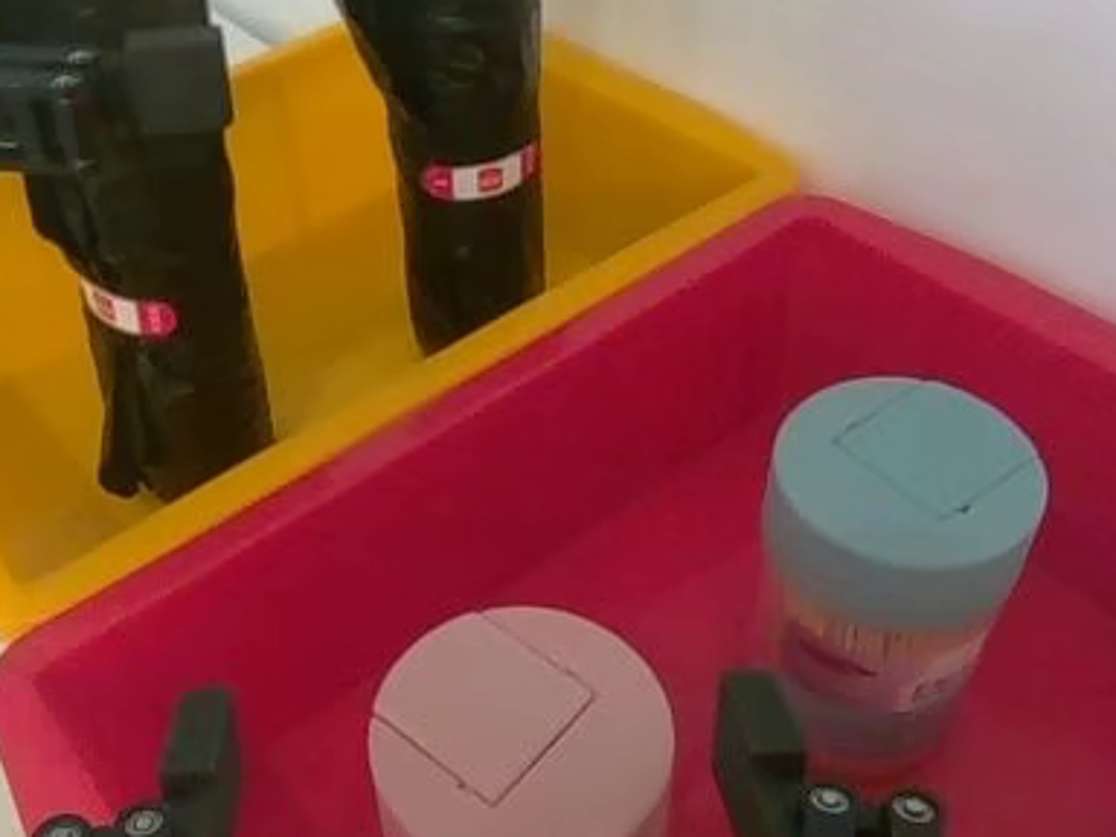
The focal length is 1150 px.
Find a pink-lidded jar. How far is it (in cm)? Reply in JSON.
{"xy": [521, 736], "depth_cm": 18.4}
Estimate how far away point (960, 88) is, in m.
0.276
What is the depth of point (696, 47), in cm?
34.2
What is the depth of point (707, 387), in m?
0.313
